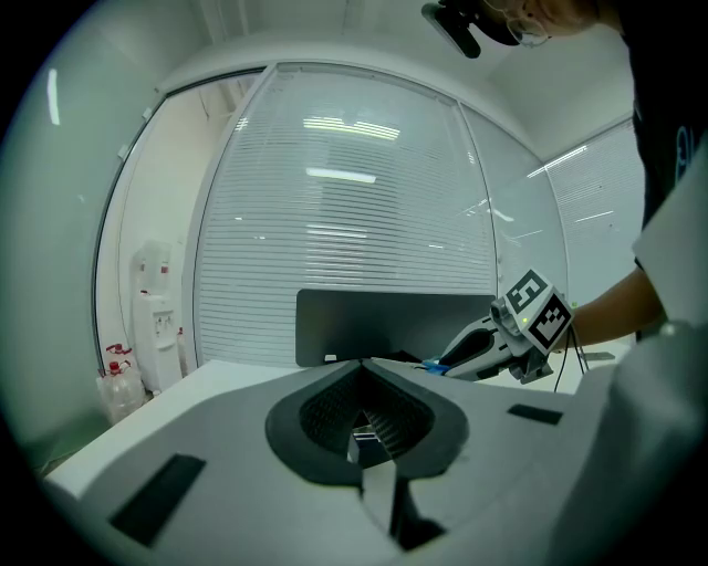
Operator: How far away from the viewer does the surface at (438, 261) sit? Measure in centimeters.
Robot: 59.9 cm
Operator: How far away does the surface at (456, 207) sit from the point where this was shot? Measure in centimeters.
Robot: 63.8 cm
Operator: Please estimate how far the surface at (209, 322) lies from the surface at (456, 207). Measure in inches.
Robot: 41.3 in
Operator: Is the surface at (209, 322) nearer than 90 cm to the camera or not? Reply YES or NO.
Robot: YES
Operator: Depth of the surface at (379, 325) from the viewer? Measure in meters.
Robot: 0.504 m
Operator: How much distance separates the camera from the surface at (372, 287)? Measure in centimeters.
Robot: 54.3 cm
